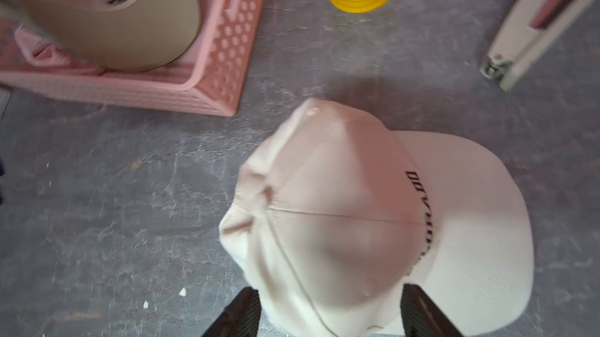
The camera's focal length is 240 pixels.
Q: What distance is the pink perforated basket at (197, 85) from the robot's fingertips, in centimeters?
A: 21.4
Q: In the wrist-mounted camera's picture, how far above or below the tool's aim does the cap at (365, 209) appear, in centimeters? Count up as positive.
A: 0.7
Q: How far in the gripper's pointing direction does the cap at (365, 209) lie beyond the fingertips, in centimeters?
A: 4.8
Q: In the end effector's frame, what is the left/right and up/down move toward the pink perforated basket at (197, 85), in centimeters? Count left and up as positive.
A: (12.4, 5.2)
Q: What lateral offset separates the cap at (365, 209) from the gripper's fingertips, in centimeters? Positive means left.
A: -2.1
